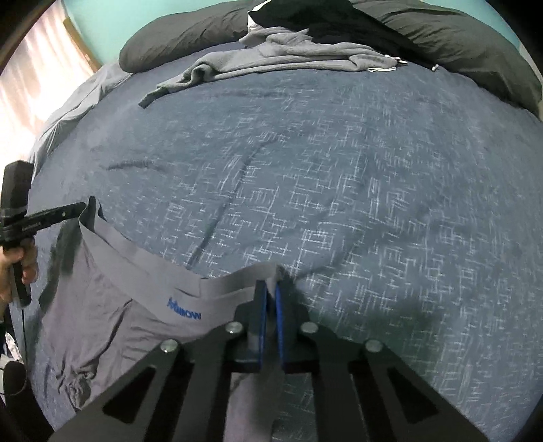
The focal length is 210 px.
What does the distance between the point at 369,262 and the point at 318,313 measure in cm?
5.2

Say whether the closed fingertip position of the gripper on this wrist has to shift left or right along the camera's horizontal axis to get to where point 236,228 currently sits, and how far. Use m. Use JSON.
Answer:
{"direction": "left", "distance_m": 0.029}

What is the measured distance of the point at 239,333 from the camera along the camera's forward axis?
78mm

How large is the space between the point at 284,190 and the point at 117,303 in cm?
19.6

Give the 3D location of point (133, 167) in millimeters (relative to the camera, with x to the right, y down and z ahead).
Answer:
(-200, -97, 247)

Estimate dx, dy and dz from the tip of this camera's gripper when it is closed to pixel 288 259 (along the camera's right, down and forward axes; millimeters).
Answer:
(13, -17, 21)

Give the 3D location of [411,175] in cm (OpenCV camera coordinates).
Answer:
(13.7, -5.6, 16.2)

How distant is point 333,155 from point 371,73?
28.3 centimetres

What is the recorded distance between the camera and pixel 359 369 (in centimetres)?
6.2

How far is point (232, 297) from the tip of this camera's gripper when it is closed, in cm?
3.1

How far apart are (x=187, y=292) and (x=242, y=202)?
0.294 feet

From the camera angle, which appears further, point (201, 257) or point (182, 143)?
point (182, 143)

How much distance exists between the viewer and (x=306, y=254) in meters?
0.15

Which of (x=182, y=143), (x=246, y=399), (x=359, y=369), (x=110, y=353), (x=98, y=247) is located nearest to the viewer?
(x=359, y=369)

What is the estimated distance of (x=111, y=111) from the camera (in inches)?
18.39

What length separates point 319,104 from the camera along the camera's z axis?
9.40 inches

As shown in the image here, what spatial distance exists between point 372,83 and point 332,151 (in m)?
0.22

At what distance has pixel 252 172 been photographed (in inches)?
7.73

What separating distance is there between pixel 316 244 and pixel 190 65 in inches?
26.34

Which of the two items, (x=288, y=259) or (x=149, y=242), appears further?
(x=149, y=242)

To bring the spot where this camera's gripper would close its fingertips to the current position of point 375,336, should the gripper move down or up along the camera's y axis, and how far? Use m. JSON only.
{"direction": "down", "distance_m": 0.035}

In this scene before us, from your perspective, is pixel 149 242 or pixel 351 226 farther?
pixel 149 242

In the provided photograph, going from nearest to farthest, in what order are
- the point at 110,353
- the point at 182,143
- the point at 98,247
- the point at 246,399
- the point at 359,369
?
the point at 359,369 < the point at 246,399 < the point at 110,353 < the point at 98,247 < the point at 182,143

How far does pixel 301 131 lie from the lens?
0.22 metres

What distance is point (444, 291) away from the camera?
0.375ft

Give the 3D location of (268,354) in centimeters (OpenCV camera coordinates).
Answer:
(-0.1, 8.0, 12.1)

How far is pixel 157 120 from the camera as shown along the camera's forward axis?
30.0 centimetres
